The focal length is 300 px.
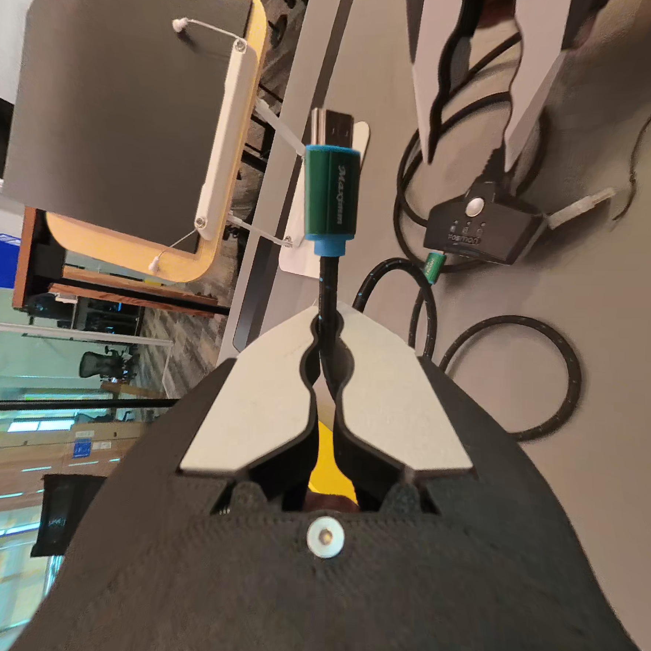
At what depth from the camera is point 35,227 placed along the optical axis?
1268mm

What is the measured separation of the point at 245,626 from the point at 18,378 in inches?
244.50

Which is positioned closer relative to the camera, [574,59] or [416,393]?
[416,393]

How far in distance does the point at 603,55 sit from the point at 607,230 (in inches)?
5.30

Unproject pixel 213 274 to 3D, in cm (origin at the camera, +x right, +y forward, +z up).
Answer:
(-115.2, 310.3, 52.2)

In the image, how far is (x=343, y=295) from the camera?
404mm

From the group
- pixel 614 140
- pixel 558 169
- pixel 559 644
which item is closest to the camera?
pixel 559 644

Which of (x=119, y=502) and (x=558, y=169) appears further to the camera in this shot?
(x=558, y=169)

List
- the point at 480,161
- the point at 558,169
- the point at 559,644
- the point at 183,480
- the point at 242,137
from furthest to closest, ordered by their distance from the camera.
1. the point at 242,137
2. the point at 480,161
3. the point at 558,169
4. the point at 183,480
5. the point at 559,644

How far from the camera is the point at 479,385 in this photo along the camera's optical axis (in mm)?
250

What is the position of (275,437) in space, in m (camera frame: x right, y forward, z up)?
(-0.012, 0.069, -0.026)

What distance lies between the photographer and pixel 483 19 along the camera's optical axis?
215mm

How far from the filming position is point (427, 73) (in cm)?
20.4

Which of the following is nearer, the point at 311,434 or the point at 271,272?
the point at 311,434

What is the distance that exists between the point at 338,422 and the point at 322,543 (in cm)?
2.6

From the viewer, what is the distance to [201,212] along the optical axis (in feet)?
1.123

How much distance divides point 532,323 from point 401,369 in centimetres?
18.4

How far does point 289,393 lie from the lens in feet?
0.266

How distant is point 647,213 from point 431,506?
249 millimetres

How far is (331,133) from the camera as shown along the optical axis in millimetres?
91

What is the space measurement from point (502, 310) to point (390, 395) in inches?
8.36

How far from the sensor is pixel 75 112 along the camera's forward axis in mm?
383

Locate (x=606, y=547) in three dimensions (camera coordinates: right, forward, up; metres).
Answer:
(0.172, 0.177, -0.136)
